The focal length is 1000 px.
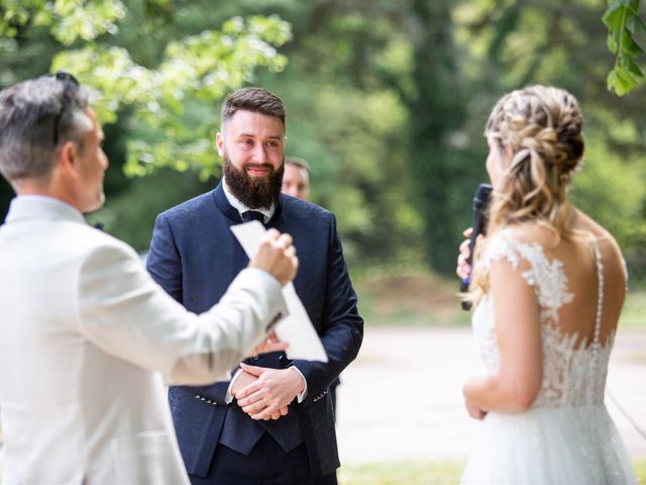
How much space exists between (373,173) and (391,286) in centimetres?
740

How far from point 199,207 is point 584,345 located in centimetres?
169

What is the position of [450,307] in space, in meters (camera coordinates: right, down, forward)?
(3.03, 1.54, 23.66)

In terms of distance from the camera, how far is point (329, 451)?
3762mm

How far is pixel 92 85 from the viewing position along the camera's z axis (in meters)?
8.56

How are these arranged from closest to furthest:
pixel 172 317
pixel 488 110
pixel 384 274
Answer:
pixel 172 317 → pixel 488 110 → pixel 384 274

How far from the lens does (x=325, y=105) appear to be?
103 feet

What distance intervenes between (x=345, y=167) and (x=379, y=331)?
12559mm

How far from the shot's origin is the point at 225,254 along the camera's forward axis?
3.76m

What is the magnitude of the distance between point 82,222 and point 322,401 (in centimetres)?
159

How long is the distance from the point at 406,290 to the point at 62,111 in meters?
23.6

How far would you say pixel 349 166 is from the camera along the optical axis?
3312 cm

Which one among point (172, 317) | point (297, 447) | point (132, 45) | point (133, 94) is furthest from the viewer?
point (132, 45)

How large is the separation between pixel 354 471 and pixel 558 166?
20.3 feet

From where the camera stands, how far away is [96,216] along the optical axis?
22.5 meters

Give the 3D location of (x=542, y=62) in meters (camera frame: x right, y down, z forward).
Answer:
(5.95, -4.89, 27.06)

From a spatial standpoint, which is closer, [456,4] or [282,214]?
[282,214]

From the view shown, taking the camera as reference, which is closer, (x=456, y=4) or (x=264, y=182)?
(x=264, y=182)

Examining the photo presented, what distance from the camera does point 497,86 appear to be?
2581cm

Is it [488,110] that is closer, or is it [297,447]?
[297,447]

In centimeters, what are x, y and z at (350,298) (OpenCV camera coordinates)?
(11, 22, 390)

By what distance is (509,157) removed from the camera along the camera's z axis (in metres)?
2.76

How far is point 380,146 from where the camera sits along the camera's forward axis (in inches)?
1281
